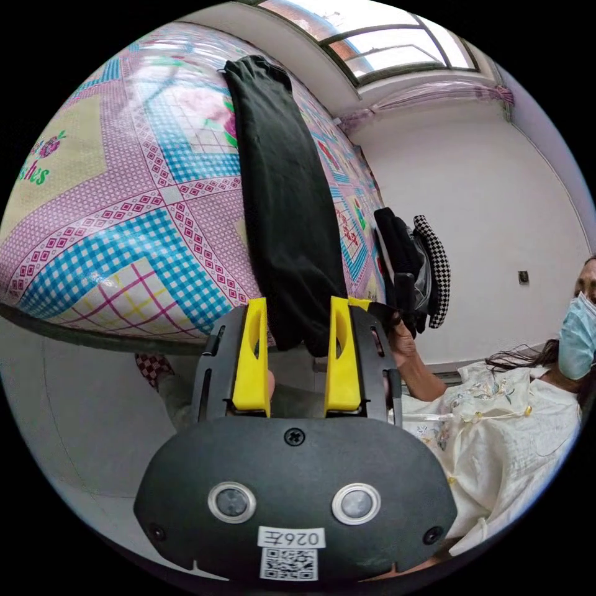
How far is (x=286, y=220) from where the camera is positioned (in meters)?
0.206

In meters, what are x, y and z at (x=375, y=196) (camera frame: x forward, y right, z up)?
(1.208, 0.631, 0.896)

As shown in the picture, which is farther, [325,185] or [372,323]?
[325,185]

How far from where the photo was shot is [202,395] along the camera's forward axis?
6.5 cm

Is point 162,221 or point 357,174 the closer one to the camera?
point 162,221

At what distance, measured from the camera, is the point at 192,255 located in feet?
0.403

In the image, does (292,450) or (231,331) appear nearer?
(292,450)

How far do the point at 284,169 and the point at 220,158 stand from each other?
10.5 cm

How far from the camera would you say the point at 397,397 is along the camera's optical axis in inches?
2.48

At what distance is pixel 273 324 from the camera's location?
0.193 m

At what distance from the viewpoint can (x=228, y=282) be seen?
0.148 metres

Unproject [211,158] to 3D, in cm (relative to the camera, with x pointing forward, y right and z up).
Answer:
(13.1, -9.3, 15.3)

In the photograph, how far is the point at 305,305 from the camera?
0.206m

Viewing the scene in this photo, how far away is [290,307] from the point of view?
0.630ft

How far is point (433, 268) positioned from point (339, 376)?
0.743 metres

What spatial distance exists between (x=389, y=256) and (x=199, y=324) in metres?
0.754

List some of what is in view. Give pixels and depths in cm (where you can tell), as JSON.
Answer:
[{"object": "patterned quilt", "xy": [136, 205]}, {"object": "black pants", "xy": [279, 186], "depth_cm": 20.2}]

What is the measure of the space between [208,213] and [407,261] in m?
0.720
